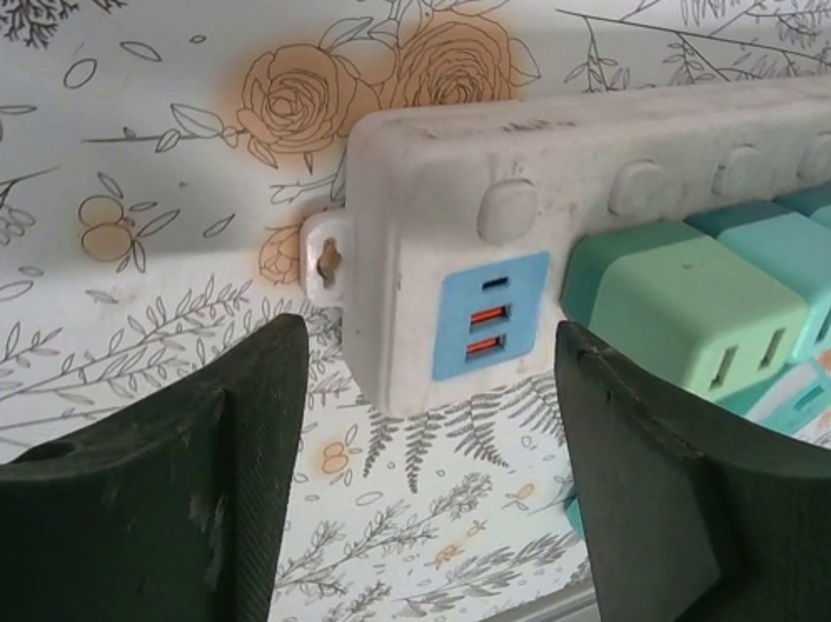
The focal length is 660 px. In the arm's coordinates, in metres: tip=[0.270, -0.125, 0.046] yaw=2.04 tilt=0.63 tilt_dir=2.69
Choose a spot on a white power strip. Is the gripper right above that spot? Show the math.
White power strip: at (473, 200)
Going straight down, the gripper lands at: (408, 308)
Error right in the picture ~ 0.016 m
Error up in the picture ~ 0.025 m
Picture right, in the arm's axes = (cos(yaw), sin(yaw)) = (cos(2.04), sin(2.04)) = (-0.452, 0.892)
Picture up, in the arm's axes = (-sin(yaw), cos(yaw)) = (-0.892, -0.452)
Move = error right * picture right + error up * picture up = 0.016 * (-0.452, 0.892) + 0.025 * (-0.892, -0.452) = (-0.030, 0.003) m
New position = tip + move = (0.270, -0.125) + (-0.030, 0.003) = (0.240, -0.122) m
Length of the move = sqrt((-0.030)**2 + 0.003**2) = 0.030 m
Lined up (within 0.02 m)? 0.030 >= 0.02, so no
